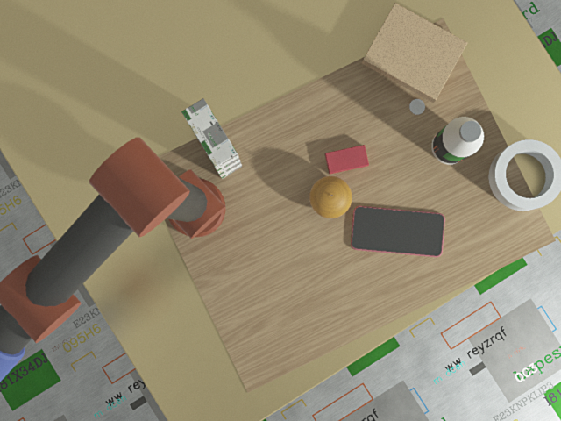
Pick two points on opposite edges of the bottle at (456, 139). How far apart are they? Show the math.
Physical size ≈ 5.5 cm
Opposite edges: (447, 125), (467, 156)
Apparent size = sqrt((467 - 447)^2 + (156 - 125)^2) = 37 px
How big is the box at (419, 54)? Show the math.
Physical size ≈ 13.1 cm
Opposite edges: (378, 32), (450, 72)
Apparent size = sqrt((450 - 378)^2 + (72 - 32)^2) = 82 px
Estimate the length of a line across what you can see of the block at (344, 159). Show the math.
Physical size ≈ 6.4 cm
Opposite edges: (327, 163), (367, 155)
Apparent size = sqrt((367 - 327)^2 + (163 - 155)^2) = 41 px
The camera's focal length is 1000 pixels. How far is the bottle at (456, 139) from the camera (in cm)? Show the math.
Distance from the camera = focal length * physical size / apparent size = 1000 * 5.5 / 37 = 148.6 cm
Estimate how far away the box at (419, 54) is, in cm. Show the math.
Distance from the camera = focal length * physical size / apparent size = 1000 * 13.1 / 82 = 159.8 cm
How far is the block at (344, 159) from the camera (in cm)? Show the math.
Distance from the camera = focal length * physical size / apparent size = 1000 * 6.4 / 41 = 156.1 cm
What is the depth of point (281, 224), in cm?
161.1
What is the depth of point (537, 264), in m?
2.338
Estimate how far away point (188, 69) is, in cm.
162.7
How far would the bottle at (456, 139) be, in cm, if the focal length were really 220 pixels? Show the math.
Distance from the camera = focal length * physical size / apparent size = 220 * 5.5 / 37 = 32.7 cm
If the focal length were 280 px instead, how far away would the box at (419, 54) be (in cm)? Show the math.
Distance from the camera = focal length * physical size / apparent size = 280 * 13.1 / 82 = 44.7 cm
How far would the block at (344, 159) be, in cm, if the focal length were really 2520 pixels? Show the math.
Distance from the camera = focal length * physical size / apparent size = 2520 * 6.4 / 41 = 393.4 cm
